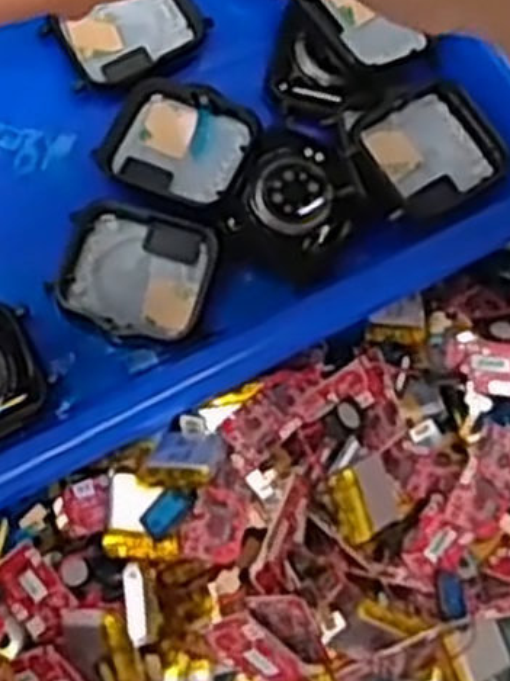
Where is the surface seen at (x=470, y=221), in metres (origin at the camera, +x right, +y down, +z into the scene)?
(0.061, -0.035, 0.337)

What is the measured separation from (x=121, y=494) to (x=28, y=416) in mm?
36

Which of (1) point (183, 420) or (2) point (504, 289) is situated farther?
(2) point (504, 289)

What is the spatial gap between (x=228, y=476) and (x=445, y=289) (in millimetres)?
95

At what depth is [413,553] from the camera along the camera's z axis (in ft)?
1.059

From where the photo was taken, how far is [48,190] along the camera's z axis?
33.7 centimetres

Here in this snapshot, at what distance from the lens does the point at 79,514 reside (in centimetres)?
30.7

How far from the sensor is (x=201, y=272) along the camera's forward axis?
331mm

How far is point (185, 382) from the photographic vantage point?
321 millimetres

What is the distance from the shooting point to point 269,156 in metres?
0.337

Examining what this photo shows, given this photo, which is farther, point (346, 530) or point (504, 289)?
point (504, 289)

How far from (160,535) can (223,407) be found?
3.6cm

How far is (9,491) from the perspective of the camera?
308 mm

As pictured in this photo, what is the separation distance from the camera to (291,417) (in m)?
0.305

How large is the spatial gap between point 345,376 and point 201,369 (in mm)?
39

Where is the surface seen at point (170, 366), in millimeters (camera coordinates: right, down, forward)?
(-24, 7, 324)

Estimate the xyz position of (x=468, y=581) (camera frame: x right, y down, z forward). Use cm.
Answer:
(5.5, 6.2, 32.1)

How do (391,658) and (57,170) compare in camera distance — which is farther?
(57,170)

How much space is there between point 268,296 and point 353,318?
0.082 feet

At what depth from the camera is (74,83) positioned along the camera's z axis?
34.3cm

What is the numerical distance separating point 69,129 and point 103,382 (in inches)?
3.07
